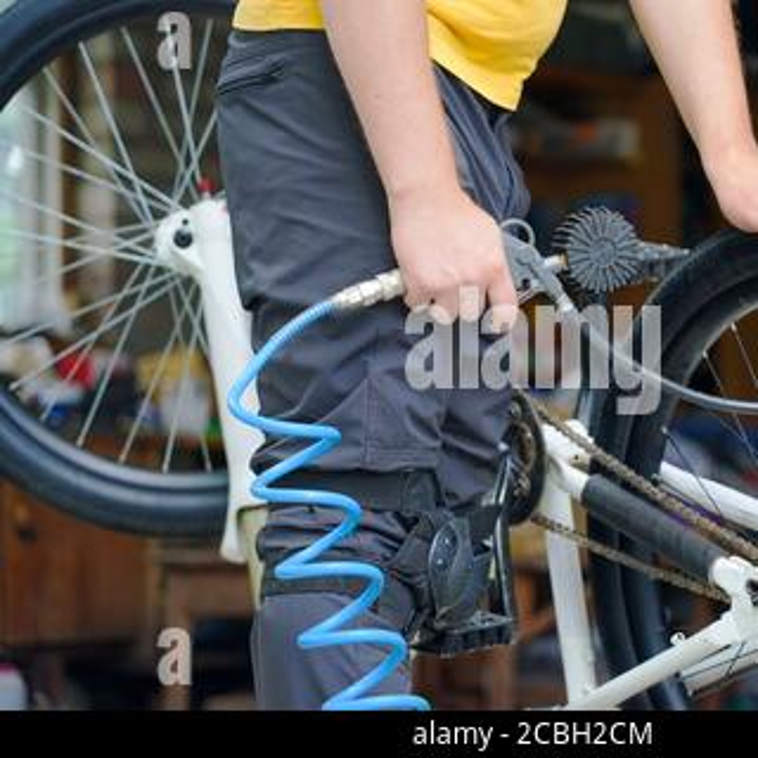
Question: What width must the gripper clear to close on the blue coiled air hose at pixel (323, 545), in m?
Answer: I'd estimate 0.089 m.

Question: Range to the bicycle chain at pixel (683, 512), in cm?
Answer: That's 289.4 cm.

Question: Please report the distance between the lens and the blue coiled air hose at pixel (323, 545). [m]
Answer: 2.558 m, roughly.

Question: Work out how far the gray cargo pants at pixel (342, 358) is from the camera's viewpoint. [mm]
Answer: Close to 2574 mm.

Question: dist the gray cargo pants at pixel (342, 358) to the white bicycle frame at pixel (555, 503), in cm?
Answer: Best guess: 54.7 cm.

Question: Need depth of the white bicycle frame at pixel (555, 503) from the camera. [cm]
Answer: The depth is 305.5 cm.

